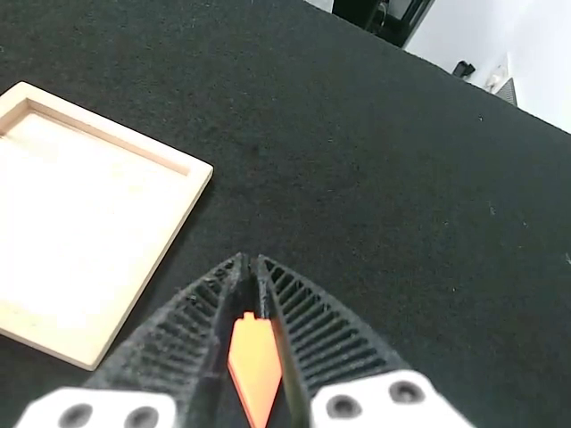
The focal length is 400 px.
Prompt: distance camera point (68,212)
In millimetres, please.
Response: 196 mm.

Prompt: distance camera point (409,257)
In millimetres, please.
Response: 240 mm.

Prompt: distance camera point (130,13)
In millimetres, please.
Response: 298 mm.

Prompt: distance camera point (40,84)
In millimetres, please.
Response: 238 mm.

